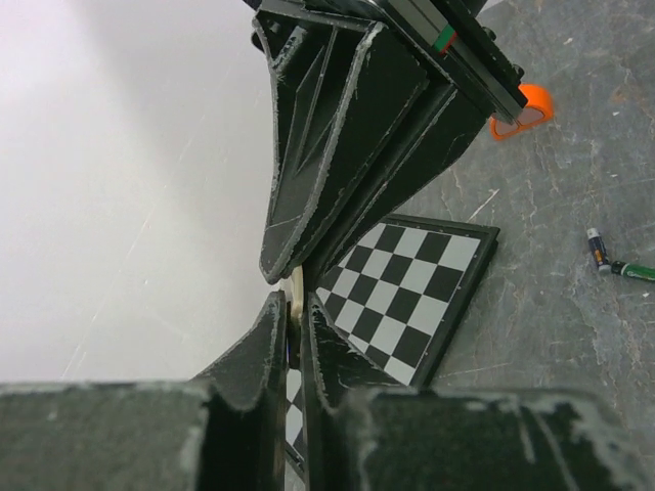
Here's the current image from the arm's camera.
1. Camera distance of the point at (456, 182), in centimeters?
54.2
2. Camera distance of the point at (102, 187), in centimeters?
57.7
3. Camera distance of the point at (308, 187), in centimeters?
14.0
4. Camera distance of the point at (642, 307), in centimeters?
33.5
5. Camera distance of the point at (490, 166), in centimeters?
51.5
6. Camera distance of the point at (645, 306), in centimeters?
33.4
